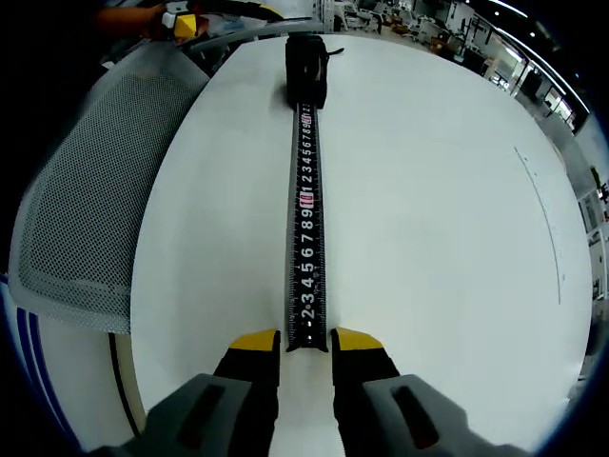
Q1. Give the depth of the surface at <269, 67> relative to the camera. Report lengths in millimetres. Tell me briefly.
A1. The range from the camera to the surface at <269, 67> is 258 millimeters.

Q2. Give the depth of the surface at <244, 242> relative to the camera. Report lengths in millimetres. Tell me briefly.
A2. The range from the camera to the surface at <244, 242> is 150 millimeters.

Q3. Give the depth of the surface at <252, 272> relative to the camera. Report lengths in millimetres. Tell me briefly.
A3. The range from the camera to the surface at <252, 272> is 142 millimeters.

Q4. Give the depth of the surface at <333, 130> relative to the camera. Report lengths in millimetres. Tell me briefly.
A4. The range from the camera to the surface at <333, 130> is 187 millimeters.

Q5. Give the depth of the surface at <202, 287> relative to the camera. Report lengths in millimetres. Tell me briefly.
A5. The range from the camera to the surface at <202, 287> is 139 millimeters.

